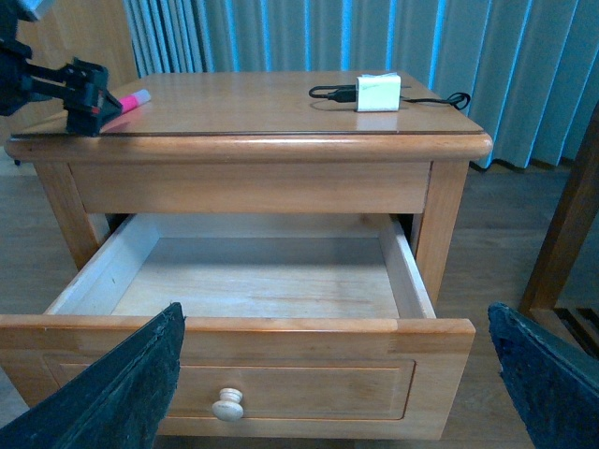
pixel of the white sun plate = not in the image
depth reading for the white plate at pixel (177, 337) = no white plate visible
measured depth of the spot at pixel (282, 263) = 50 cm
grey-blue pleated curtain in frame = yes
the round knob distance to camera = 29 cm
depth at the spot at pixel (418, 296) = 35 cm
